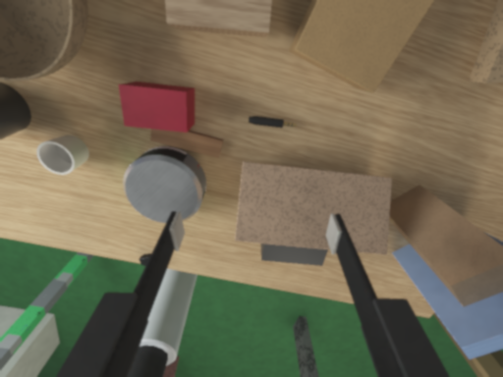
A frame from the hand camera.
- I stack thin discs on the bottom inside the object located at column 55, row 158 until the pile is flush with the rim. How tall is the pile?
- around 2.2 cm
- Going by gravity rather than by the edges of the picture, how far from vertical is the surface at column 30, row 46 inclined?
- around 50°
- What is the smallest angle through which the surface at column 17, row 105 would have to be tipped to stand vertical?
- around 6°
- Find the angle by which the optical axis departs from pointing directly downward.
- around 28°
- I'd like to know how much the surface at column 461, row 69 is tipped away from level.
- around 0°
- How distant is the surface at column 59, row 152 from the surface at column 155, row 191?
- around 12.0 cm
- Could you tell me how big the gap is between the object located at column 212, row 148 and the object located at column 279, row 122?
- around 3.4 cm
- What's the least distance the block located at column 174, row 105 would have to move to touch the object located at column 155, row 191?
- around 2.7 cm
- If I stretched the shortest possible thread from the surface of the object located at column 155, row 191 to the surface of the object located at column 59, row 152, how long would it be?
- around 5.1 cm
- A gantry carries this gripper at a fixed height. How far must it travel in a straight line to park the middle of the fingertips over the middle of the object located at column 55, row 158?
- around 20.4 cm
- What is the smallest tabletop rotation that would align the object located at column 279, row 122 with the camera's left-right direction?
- around 7°
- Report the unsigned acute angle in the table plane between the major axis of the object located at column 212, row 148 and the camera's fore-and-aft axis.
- around 75°
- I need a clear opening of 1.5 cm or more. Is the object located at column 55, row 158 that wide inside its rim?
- yes
